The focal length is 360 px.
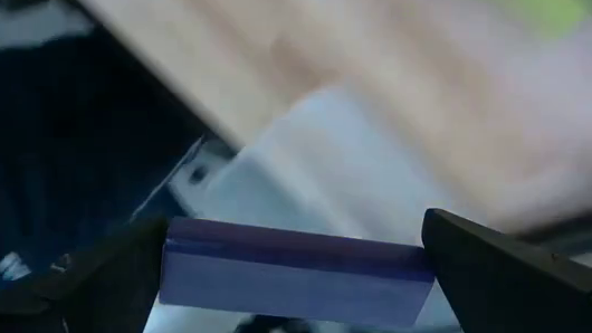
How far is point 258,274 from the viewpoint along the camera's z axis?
97mm

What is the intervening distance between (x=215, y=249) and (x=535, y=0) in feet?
0.69

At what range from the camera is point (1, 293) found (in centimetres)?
5.7

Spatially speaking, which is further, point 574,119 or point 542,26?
point 574,119

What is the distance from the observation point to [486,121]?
0.810ft

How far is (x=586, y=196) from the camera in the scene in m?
0.25

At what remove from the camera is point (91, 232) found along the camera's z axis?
15.91 inches

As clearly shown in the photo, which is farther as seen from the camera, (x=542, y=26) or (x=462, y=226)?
(x=542, y=26)

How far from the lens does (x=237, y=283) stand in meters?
0.10

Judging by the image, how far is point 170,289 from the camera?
0.10 meters

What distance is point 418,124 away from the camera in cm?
26.7

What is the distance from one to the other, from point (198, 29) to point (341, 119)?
0.458 ft

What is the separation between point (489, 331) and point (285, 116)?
249mm

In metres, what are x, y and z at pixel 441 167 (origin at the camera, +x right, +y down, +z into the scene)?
(0.109, 0.000, 0.279)

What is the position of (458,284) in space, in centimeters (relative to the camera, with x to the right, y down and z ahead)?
(4.1, 3.0, 9.4)

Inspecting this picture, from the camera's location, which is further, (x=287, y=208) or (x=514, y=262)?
(x=287, y=208)

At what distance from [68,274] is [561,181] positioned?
287mm

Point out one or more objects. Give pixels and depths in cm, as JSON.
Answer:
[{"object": "purple block", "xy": [295, 272], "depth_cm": 9.7}]
